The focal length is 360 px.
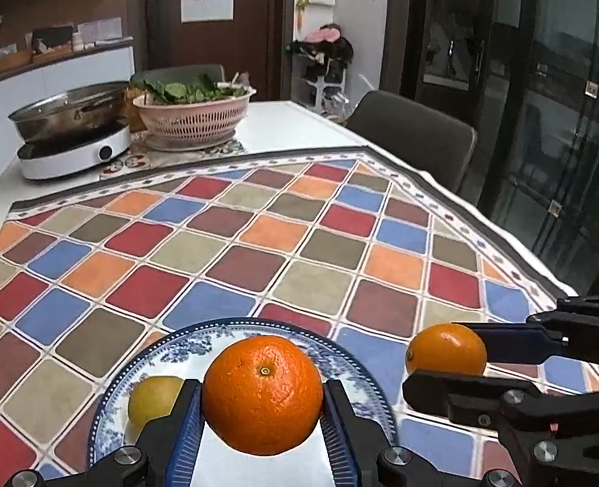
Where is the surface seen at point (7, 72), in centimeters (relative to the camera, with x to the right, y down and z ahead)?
(-133.9, -91.0, 114.3)

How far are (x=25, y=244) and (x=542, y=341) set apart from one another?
0.550 metres

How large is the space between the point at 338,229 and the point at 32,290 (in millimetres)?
379

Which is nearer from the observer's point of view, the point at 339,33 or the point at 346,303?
the point at 346,303

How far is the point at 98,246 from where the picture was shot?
0.391 metres

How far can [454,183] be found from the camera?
66.1 cm

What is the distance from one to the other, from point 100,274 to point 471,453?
0.398 metres

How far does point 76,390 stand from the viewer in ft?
0.746

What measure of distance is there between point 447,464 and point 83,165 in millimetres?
677

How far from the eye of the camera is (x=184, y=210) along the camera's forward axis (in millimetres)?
467

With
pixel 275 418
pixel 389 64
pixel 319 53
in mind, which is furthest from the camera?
pixel 319 53

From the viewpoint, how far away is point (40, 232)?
0.412m

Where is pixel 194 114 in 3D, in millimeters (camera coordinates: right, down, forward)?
(-179, -236, 590)

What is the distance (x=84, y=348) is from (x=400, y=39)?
6.361 ft

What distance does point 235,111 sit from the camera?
64.3 cm

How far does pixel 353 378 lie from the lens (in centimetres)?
25.5

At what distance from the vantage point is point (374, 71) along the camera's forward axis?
1808mm

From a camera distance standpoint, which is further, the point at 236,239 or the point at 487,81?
the point at 487,81

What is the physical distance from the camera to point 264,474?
0.194 m

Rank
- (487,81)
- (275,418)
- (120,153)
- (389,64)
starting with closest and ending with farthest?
(275,418), (120,153), (487,81), (389,64)

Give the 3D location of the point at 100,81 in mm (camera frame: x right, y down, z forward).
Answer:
(-920, -825, 1407)

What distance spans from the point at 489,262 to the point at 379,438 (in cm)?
42.7

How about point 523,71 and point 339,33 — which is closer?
point 523,71
